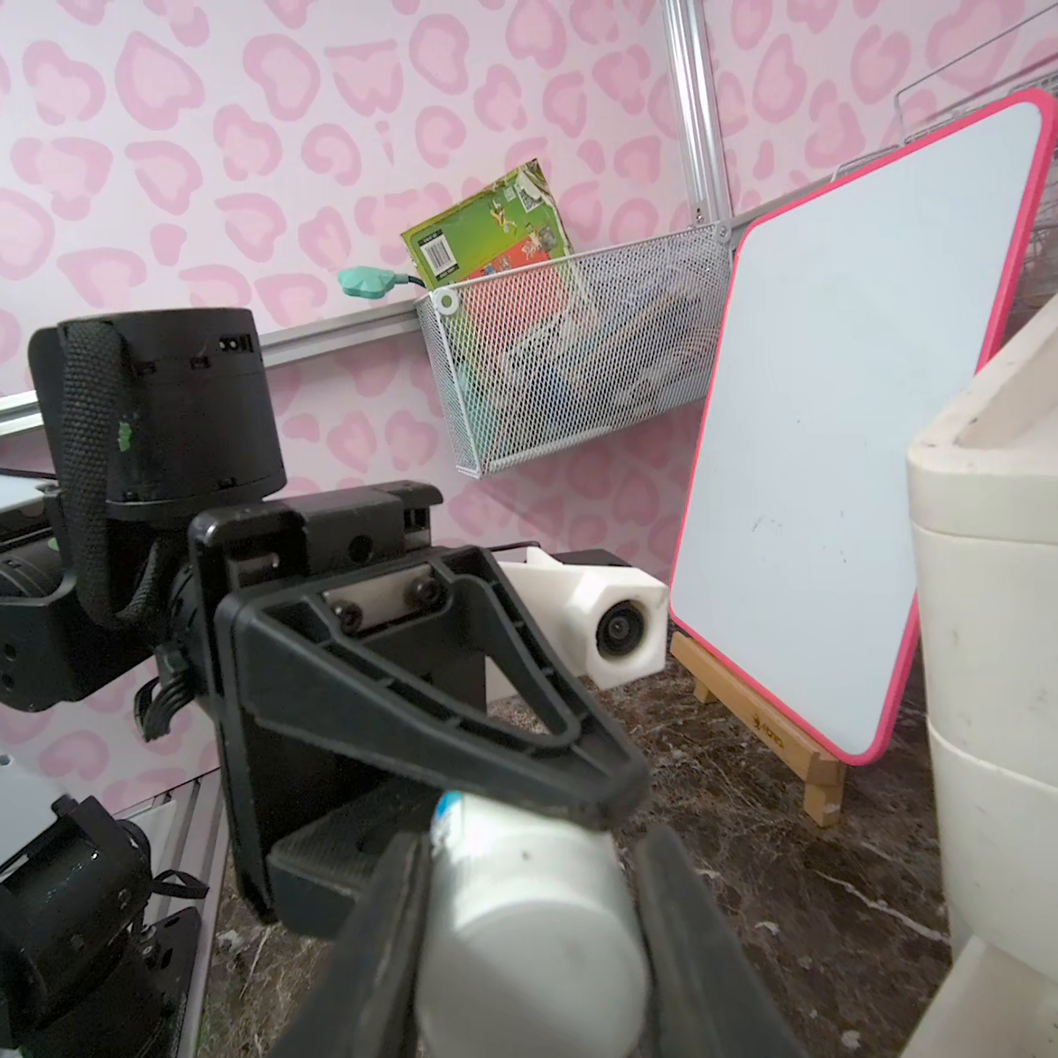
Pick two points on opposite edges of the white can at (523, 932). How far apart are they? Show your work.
Physical size ≈ 2.8 cm
Endpoints: (427, 923), (641, 943)
Apparent size = √((641 − 427)² + (943 − 923)²) = 215 px
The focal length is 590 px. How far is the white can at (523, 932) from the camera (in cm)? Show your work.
Depth = focal length × physical size ÷ apparent size = 590 × 2.8 ÷ 215 = 7.7 cm
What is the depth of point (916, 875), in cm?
33.5
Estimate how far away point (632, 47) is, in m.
0.69
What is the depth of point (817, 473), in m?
0.41
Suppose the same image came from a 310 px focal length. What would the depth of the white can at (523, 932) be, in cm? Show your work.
Depth = focal length × physical size ÷ apparent size = 310 × 2.8 ÷ 215 = 4.0 cm
